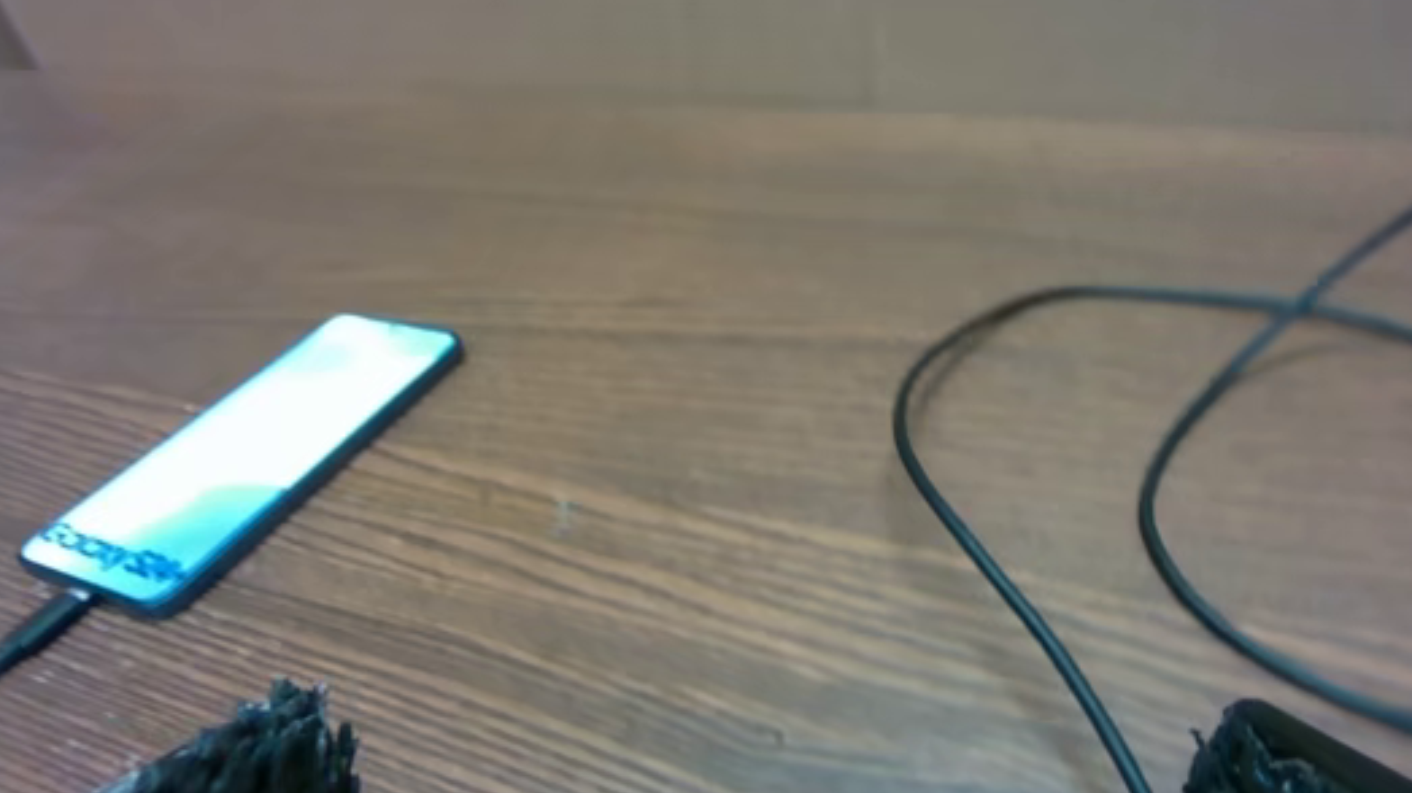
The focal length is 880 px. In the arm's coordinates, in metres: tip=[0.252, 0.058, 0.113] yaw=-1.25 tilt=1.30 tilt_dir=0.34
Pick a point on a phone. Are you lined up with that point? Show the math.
Phone: pixel (155, 535)
Spot straight below the gripper: below the image
Offset right in the image ≈ -0.233 m
Offset up in the image ≈ 0.153 m
Image right, in the arm's axes = (cos(yaw), sin(yaw)) = (cos(-1.25), sin(-1.25)) = (0.315, -0.949)
Image up, in the arm's axes = (-sin(yaw), cos(yaw)) = (0.949, 0.315)
Move = offset right · image right + offset up · image up = -0.233 · (0.315, -0.949) + 0.153 · (0.949, 0.315) = (0.072, 0.269) m
Goal = tip + move = (0.252, 0.058) + (0.072, 0.269) = (0.324, 0.327) m
Length of the move = √(0.072² + 0.269²) = 0.278 m
Lined up (within 0.02 m)? 0.278 ≥ 0.02, so no
